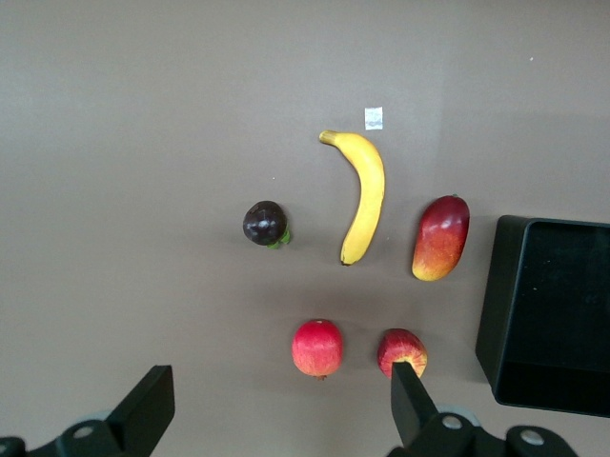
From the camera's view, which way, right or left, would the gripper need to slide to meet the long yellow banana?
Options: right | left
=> right
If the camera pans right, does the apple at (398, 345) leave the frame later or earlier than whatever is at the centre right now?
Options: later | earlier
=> later
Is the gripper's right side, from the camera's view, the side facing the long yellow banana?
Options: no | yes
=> yes
